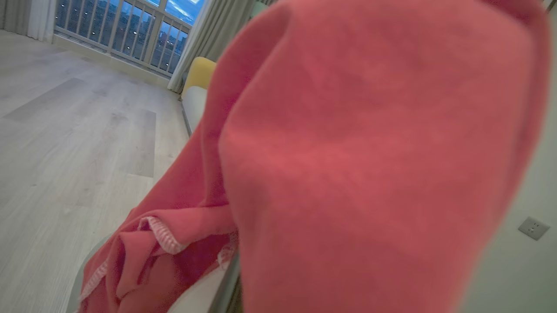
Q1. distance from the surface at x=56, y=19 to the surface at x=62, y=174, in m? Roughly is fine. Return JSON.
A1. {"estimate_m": 3.3}

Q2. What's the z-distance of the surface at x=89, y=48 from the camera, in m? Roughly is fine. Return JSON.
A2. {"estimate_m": 2.9}

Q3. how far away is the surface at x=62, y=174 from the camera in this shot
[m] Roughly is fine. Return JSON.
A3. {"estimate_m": 1.0}

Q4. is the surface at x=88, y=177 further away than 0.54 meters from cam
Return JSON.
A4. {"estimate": true}

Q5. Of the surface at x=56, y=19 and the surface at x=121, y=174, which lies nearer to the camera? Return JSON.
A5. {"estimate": "surface at x=121, y=174"}

